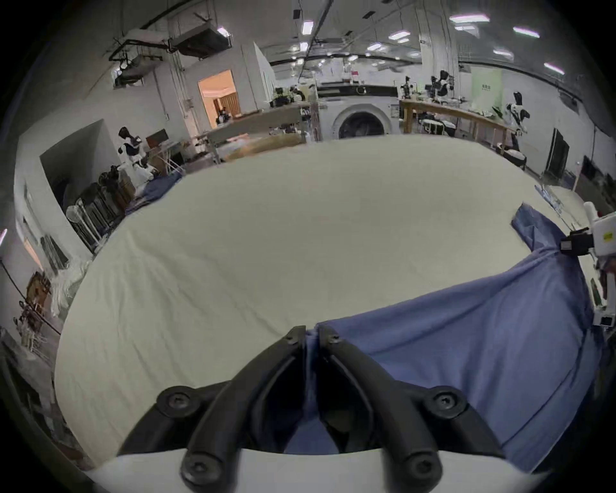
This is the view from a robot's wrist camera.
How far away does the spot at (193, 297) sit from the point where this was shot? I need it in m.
About 0.225 m.
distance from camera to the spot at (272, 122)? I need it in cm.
107.9 cm or so.
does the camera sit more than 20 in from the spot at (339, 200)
Nope
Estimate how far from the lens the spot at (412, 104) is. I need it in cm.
It's about 90.0 cm away.
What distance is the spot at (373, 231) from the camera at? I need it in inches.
Roughly 10.5 in.
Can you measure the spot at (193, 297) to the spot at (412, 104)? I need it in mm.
I'd say 1574 mm.
